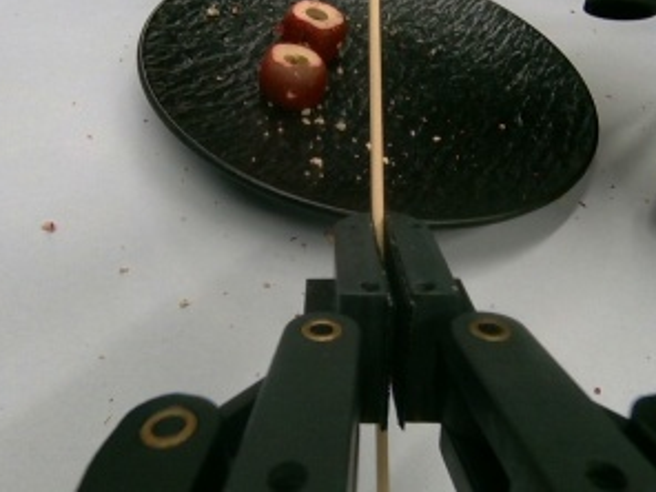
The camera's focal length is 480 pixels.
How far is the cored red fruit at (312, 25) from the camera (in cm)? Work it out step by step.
Physical size ≈ 2.8 cm
Opposite edges: (288, 13), (342, 40)
Size in pixels = √((342 - 288)² + (40 - 13)²) = 60 px
Distance from the camera = focal length × physical size / size in pixels = 480 × 2.8 / 60 = 22.4 cm
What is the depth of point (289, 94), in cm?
19.9
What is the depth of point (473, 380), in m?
0.063
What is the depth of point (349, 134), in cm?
20.3
